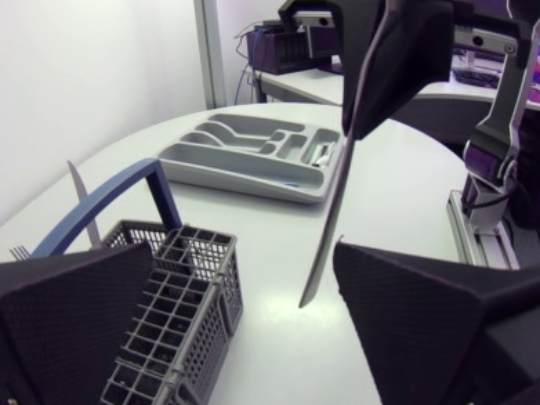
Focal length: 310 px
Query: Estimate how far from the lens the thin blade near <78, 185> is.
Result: Roughly 0.280 meters from the viewpoint.
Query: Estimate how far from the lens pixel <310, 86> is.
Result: Roughly 1.204 meters from the viewpoint.
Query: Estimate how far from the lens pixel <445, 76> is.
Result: Roughly 0.143 meters from the viewpoint.
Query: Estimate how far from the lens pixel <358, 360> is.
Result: Roughly 0.310 meters from the viewpoint.
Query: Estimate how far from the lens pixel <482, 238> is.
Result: Roughly 0.385 meters from the viewpoint.
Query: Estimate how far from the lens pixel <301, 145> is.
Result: Roughly 0.703 meters from the viewpoint.
